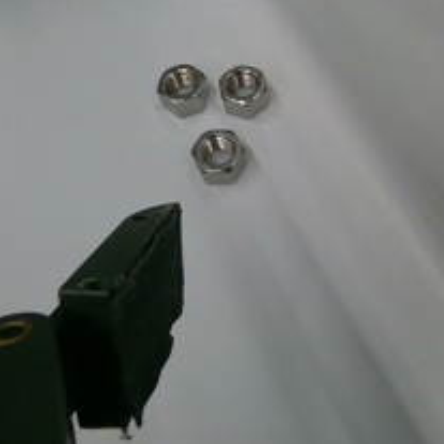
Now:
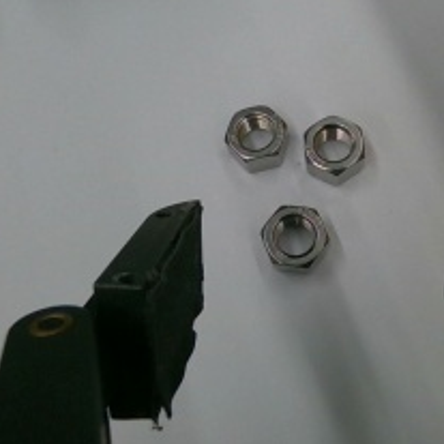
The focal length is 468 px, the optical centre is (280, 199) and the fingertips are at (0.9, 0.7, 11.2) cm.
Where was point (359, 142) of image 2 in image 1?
[261, 80]
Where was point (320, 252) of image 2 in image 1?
[239, 159]
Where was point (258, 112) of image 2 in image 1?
[182, 70]
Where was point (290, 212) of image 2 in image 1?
[213, 133]
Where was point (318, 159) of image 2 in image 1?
[230, 95]
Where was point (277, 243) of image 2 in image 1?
[204, 157]
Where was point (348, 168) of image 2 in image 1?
[255, 99]
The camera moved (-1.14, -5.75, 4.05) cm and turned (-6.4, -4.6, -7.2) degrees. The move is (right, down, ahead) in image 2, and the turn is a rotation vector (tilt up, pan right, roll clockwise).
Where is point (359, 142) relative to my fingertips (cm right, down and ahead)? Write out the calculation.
Same point in image 1: (261, 80)
Lens distortion: small
With the camera's turn undone = (261, 80) rotated by (6.4, 4.6, 7.2) degrees = (318, 23)
Shift in y = 23 - 142 = -119 px
Pixels from centre = 23 - 199 = -176 px
Depth = (focal length · move down - pixels from centre · move ahead) / shift = (468 · (-5.75) - (-176) · 4.05) / (-119) = (-2691 - (-712.8)) / (-119) = -1978.2 / (-119) = 16.6 cm
Right of the camera = (x - centre x) · depth / focal length = (359 - 280) · 16.6 / 468 = 2.8 cm
Down from the camera = (y - centre y) · depth / focal length = (142 - 199) · 16.6 / 468 = -2.0 cm
From the fingertips = (right, down, depth) - fingertips = (2.8, -2.0, 16.6) - (0.9, 0.7, 11.2) = (1.9, -2.7, 5.4) cm
Would closing now pinch that exact spot? no
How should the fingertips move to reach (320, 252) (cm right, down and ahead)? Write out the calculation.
Same point in image 1: (239, 159)
Lens distortion: small
With the camera's turn undone = (239, 159) rotated by (6.4, 4.6, 7.2) degrees = (285, 103)
Shift in y = 103 - 252 = -149 px
Pixels from centre = 103 - 199 = -96 px
Depth = (focal length · move down - pixels from centre · move ahead) / shift = (468 · (-5.75) - (-96) · 4.05) / (-149) = (-2691 - (-388.8)) / (-149) = -2302.2 / (-149) = 15.5 cm
Right of the camera = (x - centre x) · depth / focal length = (320 - 280) · 15.5 / 468 = 1.3 cm
Down from the camera = (y - centre y) · depth / focal length = (252 - 199) · 15.5 / 468 = 1.8 cm
From the fingertips = (right, down, depth) - fingertips = (1.3, 1.8, 15.5) - (0.9, 0.7, 11.2) = (0.4, 1.1, 4.3) cm
Would closing now pinch that exact spot? no
